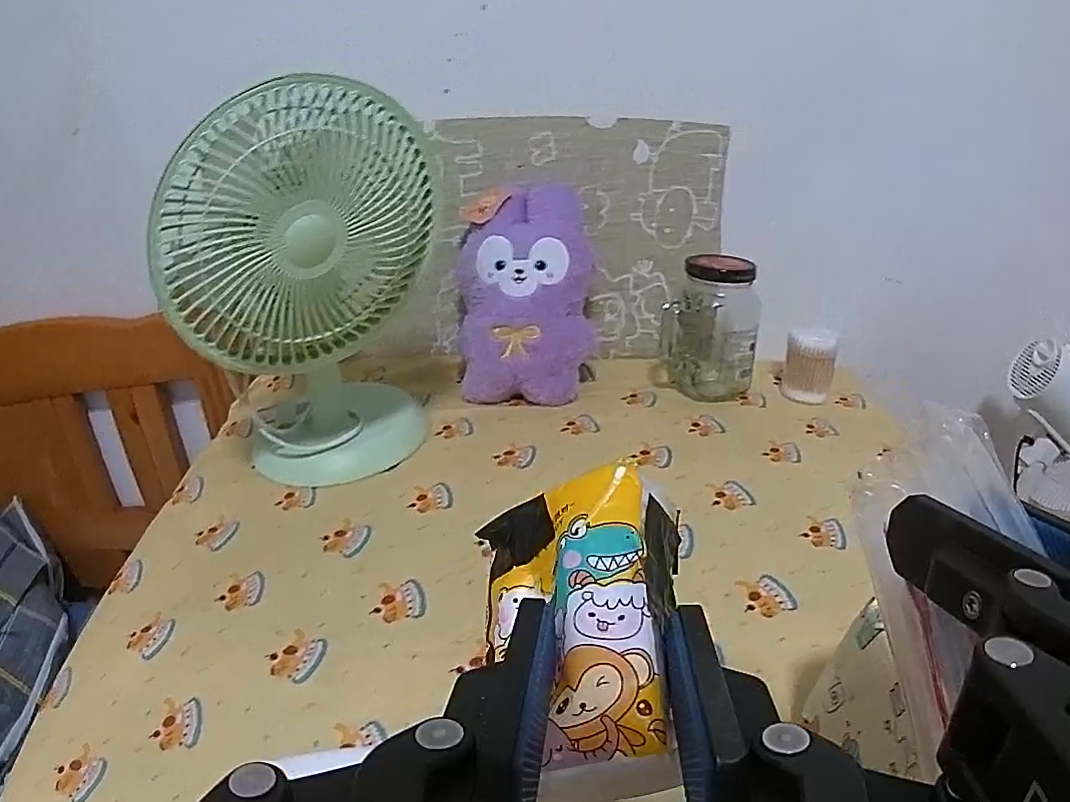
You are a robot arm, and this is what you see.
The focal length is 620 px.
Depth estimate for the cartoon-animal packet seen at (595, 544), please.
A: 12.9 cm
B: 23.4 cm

A

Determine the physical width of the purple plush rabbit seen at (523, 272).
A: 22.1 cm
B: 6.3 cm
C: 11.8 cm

C

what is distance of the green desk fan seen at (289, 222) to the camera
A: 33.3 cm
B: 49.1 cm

A

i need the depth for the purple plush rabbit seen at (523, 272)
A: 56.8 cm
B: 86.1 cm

A

